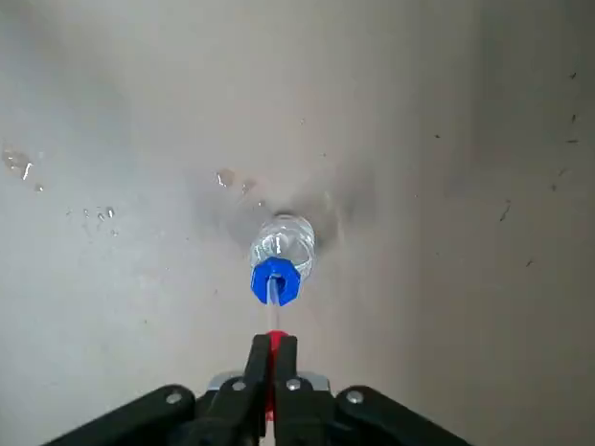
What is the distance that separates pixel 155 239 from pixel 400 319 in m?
0.265

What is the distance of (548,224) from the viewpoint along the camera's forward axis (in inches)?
13.74

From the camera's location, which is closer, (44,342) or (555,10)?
(555,10)

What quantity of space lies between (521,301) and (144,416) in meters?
0.383

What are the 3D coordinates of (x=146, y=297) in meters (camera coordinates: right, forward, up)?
(-0.163, 0.398, -0.080)

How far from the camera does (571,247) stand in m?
0.353

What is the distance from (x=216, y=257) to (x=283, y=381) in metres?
0.280

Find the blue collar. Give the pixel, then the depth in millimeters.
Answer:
(274, 278), 262 millimeters

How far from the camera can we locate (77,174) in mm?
368

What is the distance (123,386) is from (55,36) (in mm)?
374

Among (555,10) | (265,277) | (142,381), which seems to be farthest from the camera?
(142,381)

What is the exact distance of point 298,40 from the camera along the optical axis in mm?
323

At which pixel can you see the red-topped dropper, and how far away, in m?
(274, 346), 0.138 m

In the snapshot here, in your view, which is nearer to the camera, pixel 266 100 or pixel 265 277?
pixel 265 277

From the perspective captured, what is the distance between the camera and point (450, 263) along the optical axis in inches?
14.36

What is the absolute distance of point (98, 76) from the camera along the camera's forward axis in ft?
1.124

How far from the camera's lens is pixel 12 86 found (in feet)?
1.150

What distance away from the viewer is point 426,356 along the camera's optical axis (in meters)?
0.393

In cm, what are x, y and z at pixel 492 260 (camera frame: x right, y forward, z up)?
(19.0, 36.1, -3.7)
